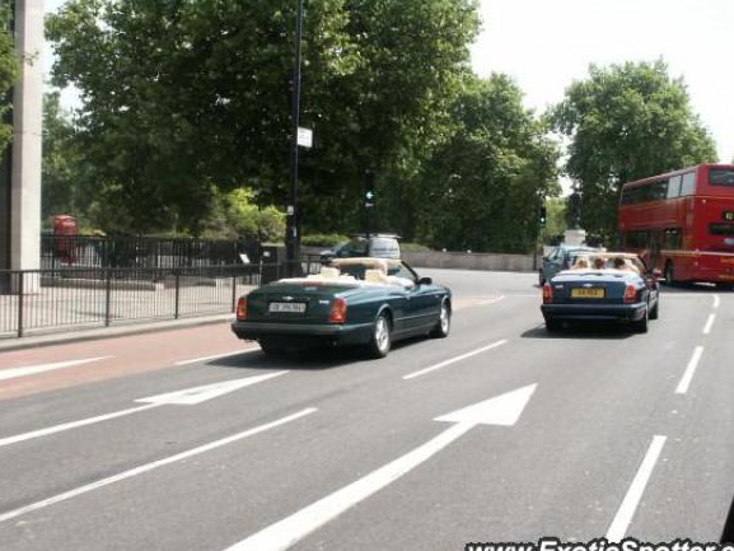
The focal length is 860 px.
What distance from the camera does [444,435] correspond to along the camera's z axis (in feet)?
22.0

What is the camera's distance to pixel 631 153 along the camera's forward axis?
62603mm

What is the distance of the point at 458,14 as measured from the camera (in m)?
29.8

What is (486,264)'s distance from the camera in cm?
5670

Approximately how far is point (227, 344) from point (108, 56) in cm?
2528

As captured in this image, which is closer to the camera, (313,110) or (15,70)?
(15,70)

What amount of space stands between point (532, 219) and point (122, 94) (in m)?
35.8

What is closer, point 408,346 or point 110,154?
point 408,346

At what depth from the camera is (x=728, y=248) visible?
92.7 ft

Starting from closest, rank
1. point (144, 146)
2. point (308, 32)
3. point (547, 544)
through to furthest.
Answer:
1. point (547, 544)
2. point (308, 32)
3. point (144, 146)

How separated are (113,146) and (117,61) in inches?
140

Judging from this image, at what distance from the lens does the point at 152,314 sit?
1584cm

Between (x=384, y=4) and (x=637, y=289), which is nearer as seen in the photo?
(x=637, y=289)

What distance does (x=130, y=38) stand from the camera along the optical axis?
1261 inches

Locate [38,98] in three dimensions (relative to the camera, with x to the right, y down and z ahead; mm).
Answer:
(-8031, -4328, 21246)

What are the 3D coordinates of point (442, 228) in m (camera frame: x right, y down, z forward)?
(5.53, -3.47, 63.49)

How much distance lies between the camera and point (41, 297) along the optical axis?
13.6 meters

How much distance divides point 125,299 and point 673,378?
9.40m

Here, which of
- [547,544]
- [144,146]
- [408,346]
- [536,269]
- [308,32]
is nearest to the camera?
[547,544]

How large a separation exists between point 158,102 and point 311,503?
25533mm

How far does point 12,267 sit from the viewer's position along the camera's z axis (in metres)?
20.6

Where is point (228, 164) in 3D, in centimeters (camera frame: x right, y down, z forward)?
(-446, -356, 2783)

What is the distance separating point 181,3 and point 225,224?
2509 cm
